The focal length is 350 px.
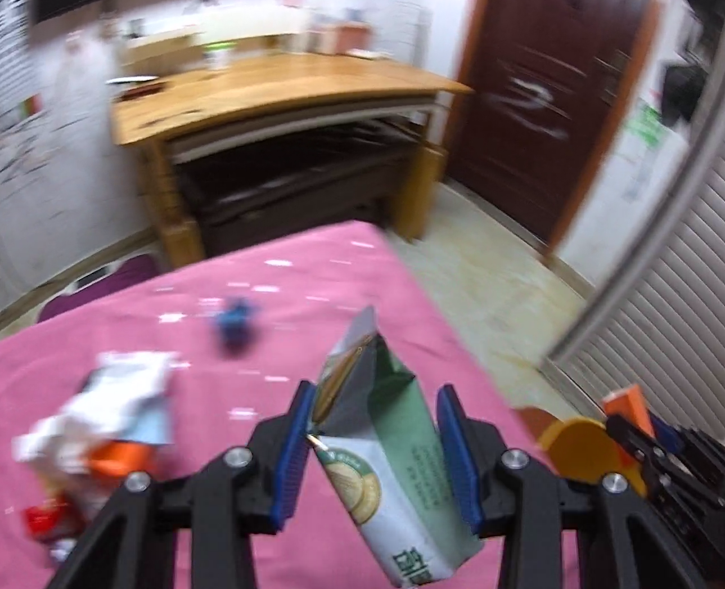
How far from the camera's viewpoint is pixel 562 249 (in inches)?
59.73

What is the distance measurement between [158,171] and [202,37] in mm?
684

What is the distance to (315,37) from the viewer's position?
1172 mm

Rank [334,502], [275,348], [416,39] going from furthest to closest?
[416,39] > [275,348] > [334,502]

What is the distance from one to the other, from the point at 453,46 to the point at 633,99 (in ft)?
3.19

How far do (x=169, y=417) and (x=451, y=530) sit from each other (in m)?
0.21

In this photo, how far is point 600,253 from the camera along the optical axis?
52.80 inches

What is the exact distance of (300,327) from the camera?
28.3cm

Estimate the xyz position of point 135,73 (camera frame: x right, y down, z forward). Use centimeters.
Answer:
(-82.1, -80.3, 85.7)

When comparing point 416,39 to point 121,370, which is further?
point 416,39

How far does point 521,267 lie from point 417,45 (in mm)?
1363

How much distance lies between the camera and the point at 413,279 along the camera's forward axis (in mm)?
335

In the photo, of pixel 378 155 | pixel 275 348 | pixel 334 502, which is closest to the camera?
pixel 334 502

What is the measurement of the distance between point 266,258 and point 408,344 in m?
0.16

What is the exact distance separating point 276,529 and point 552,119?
178.7 cm

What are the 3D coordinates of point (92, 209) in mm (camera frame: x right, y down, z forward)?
(-1124, -368, 1088)

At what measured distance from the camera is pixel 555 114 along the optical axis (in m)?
1.29

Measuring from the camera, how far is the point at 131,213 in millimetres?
1244

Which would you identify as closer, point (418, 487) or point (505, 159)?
point (418, 487)

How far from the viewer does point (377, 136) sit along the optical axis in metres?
1.21

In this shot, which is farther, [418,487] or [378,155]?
[378,155]

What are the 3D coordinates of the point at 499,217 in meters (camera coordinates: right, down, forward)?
(0.757, -0.437, 1.802)

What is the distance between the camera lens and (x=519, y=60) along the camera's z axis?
1.28 metres
